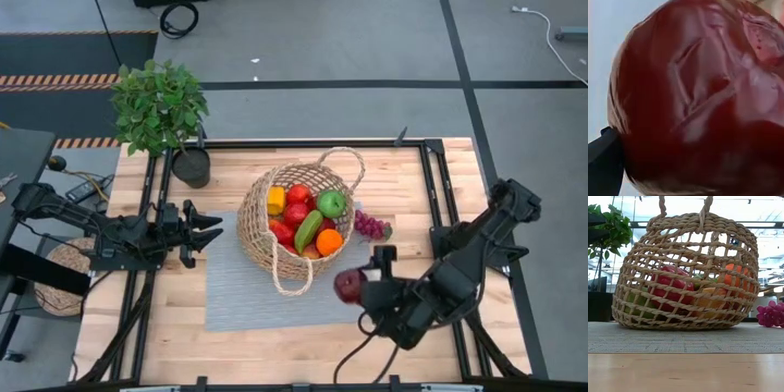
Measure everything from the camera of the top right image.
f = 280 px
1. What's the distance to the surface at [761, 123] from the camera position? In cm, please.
roughly 7.7 cm
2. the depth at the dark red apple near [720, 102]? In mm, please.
roughly 77 mm
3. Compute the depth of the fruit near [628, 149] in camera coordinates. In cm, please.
roughly 9.3 cm
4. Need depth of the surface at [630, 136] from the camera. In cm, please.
roughly 9.1 cm
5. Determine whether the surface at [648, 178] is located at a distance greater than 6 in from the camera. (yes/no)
no
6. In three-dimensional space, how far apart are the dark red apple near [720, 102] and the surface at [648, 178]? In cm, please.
roughly 3.5 cm
